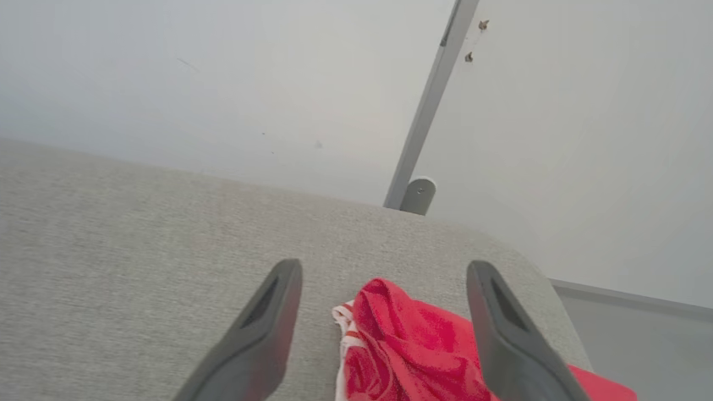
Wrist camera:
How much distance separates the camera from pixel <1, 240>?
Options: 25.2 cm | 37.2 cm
25.2 cm
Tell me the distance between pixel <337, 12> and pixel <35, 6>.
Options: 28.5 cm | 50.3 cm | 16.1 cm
28.5 cm
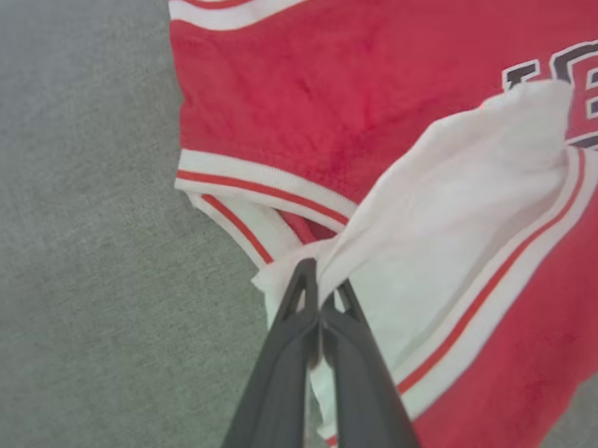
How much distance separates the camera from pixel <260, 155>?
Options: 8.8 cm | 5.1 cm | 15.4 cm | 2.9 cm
15.4 cm
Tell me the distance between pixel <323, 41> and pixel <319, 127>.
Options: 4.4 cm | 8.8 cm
4.4 cm
